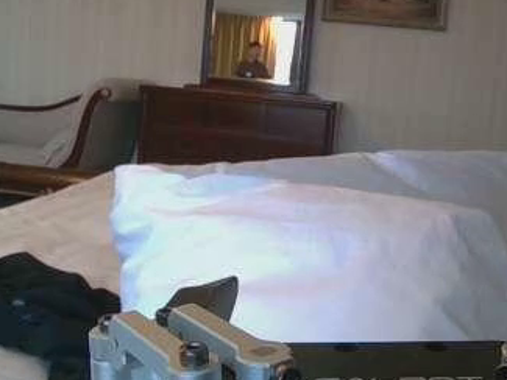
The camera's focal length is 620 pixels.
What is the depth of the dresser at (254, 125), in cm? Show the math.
Physical size ≈ 111.7 cm
Edge pixels: (141, 125), (336, 125)
Size in pixels = 336 - 141 = 195 px
Depth = focal length × physical size / size in pixels = 620 × 111.7 / 195 = 355.1 cm
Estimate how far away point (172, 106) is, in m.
3.48
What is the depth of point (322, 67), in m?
3.86
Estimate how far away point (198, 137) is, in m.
3.49
